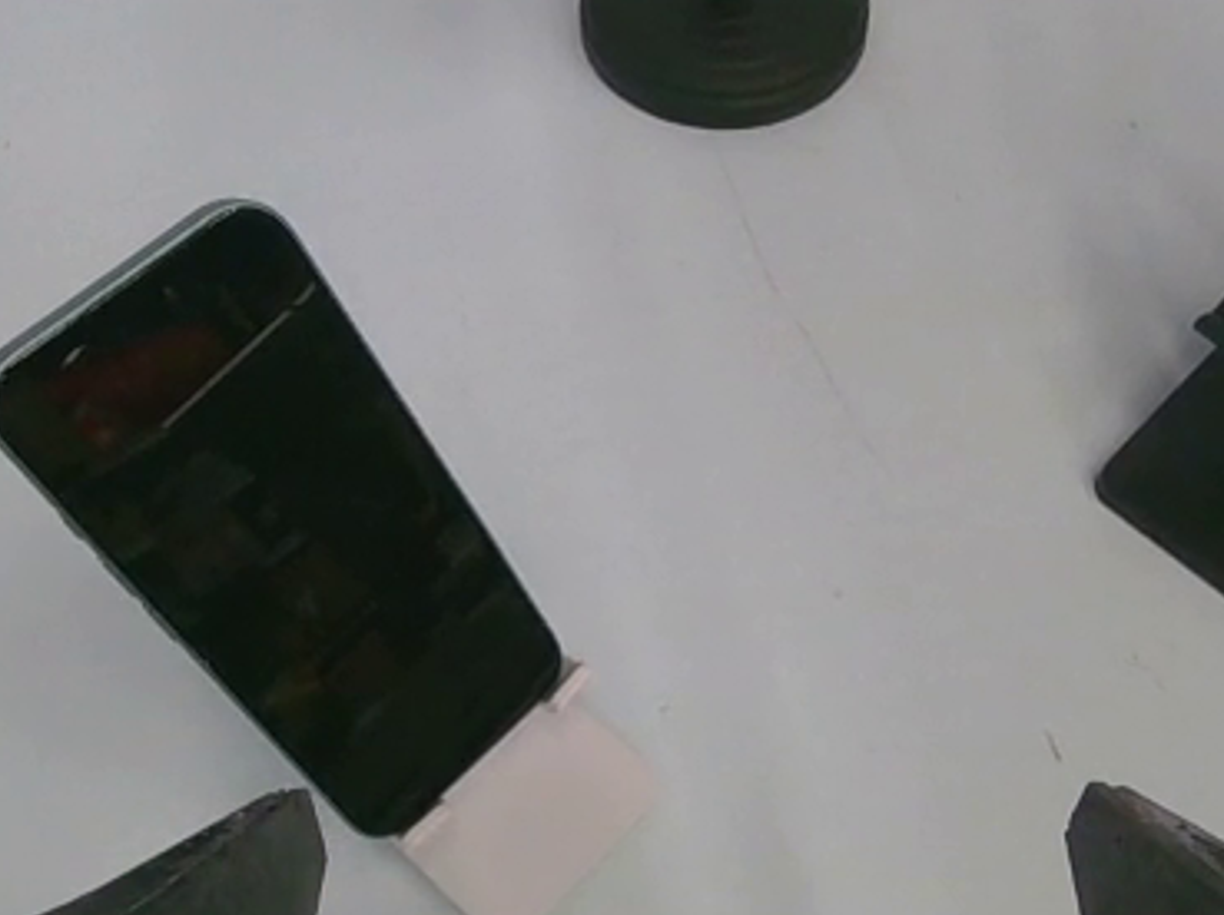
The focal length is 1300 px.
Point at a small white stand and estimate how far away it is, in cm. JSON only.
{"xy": [529, 813], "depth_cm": 37.8}
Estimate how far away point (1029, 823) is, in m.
0.382
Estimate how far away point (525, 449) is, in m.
0.432
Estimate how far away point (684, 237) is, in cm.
46.8
